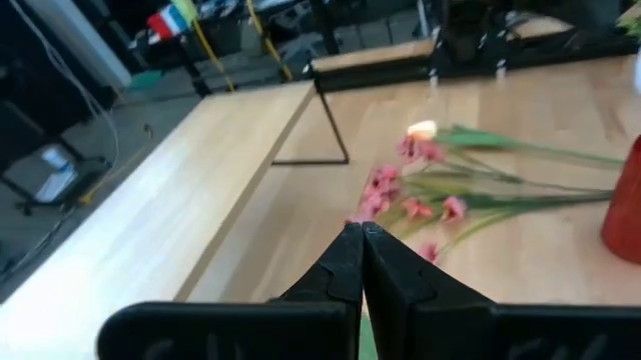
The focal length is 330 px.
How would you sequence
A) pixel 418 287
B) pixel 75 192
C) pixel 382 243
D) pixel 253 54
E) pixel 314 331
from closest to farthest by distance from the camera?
1. pixel 314 331
2. pixel 418 287
3. pixel 382 243
4. pixel 75 192
5. pixel 253 54

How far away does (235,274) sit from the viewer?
0.424 metres

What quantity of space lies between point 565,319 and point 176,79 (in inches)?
161.68

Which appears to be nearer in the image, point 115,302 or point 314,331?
point 314,331

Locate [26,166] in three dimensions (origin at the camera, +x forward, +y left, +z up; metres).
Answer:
(3.036, 2.809, 0.162)

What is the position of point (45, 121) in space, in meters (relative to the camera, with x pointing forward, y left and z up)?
(3.093, 2.679, 0.600)

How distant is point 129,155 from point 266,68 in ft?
4.628

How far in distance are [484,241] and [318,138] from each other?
12.96 inches

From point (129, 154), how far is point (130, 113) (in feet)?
3.163

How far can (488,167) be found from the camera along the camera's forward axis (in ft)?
1.320

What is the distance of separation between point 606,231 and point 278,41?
2.955 m

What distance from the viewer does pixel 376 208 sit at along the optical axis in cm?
39.2

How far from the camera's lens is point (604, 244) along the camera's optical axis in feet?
0.979

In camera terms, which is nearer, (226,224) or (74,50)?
(226,224)

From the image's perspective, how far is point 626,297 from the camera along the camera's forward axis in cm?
26.6

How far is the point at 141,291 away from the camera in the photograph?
0.250 m

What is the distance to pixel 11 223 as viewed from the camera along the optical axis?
260.5 centimetres

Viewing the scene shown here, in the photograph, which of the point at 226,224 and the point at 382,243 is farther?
the point at 226,224

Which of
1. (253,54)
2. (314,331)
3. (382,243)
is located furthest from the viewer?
(253,54)

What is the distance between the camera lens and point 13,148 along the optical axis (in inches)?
107.68

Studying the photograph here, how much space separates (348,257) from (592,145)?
0.436 metres

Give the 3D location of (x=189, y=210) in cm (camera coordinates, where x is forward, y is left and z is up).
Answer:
(30.4, 12.6, -2.5)

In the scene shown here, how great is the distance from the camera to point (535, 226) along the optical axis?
333mm
